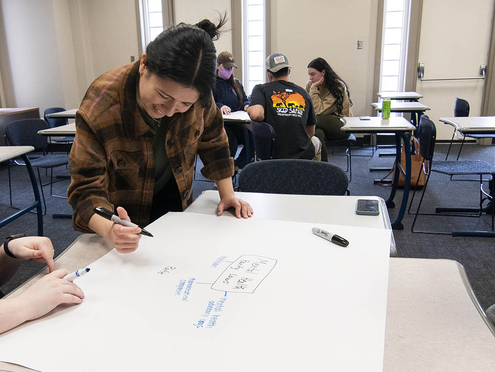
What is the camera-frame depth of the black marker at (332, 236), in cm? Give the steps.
Edges: (311, 229), (349, 244)
True size parallel to the image plane ≈ 10.7 cm
Apparent size = sqrt((349 - 311)^2 + (244 - 229)^2) = 41 px
Focal length ≈ 440 px
Depth = focal length * true size / apparent size = 440 * 10.7 / 41 = 114.8 cm
